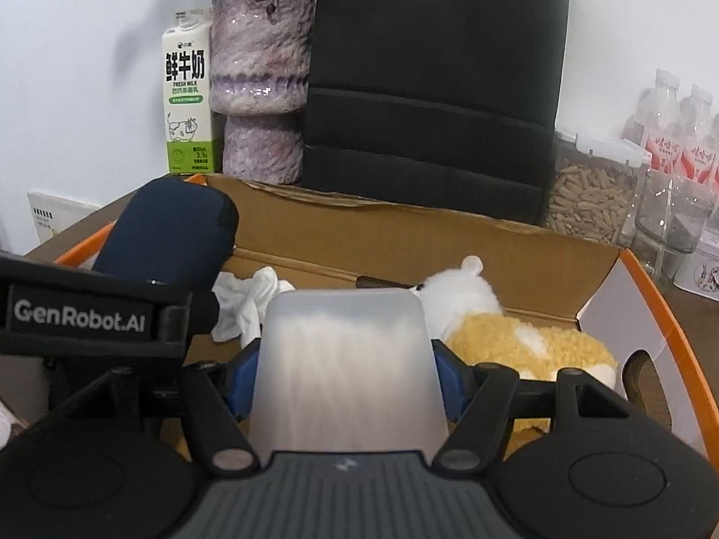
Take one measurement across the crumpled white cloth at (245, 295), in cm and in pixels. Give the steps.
Physical span: about 6.0 cm
Opposite edges: (213, 340), (268, 266)
Span in the image = sqrt((268 - 213)^2 + (340 - 266)^2) = 92 px
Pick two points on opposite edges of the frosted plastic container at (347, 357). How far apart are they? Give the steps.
Physical span: about 5.4 cm
Opposite edges: (256, 374), (437, 374)
Span in the image = 437 - 256 = 181 px
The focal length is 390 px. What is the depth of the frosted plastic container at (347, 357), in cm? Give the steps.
Depth = focal length * physical span / span in the image = 390 * 5.4 / 181 = 11.6 cm
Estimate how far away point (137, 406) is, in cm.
6.9
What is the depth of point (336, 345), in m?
0.116
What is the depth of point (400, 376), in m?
0.108
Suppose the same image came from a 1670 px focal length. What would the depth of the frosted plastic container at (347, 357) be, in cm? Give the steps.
Depth = focal length * physical span / span in the image = 1670 * 5.4 / 181 = 49.8 cm
